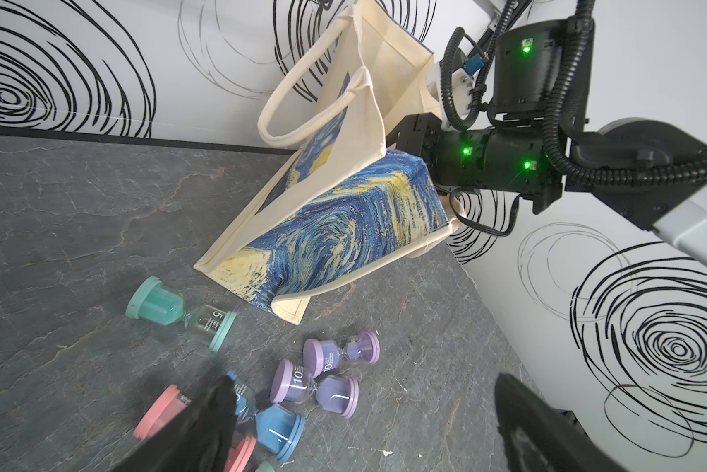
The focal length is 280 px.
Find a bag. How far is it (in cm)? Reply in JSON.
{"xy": [348, 208], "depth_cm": 29.8}
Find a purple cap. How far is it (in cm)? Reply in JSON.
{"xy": [348, 412], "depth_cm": 34.0}
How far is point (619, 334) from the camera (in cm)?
54.5
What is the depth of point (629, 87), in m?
0.500
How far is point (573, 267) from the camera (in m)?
0.588
